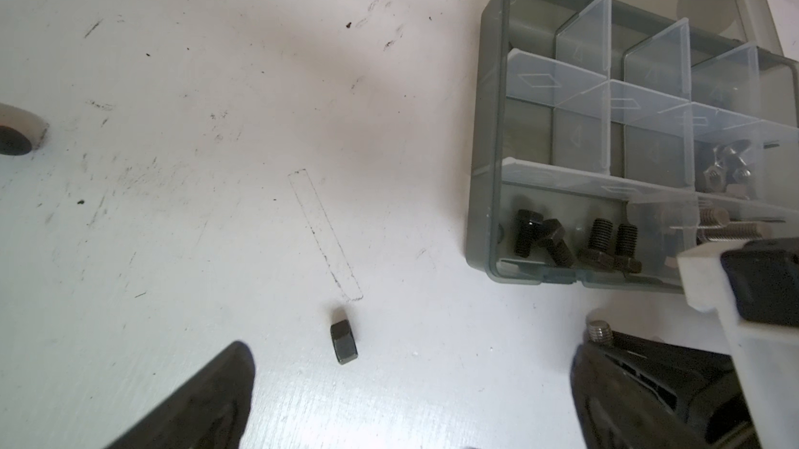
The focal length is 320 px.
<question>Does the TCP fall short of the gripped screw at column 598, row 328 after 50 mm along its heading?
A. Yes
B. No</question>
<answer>A.</answer>
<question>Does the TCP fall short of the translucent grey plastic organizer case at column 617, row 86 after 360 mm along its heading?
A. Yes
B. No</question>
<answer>B.</answer>
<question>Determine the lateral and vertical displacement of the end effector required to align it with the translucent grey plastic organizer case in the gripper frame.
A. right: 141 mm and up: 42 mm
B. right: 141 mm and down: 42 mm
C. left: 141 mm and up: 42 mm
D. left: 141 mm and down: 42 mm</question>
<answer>A.</answer>
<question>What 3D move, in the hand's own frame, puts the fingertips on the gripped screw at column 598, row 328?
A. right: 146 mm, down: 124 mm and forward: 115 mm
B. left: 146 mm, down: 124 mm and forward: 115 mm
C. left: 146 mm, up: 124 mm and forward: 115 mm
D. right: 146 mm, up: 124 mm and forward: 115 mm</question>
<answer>A.</answer>
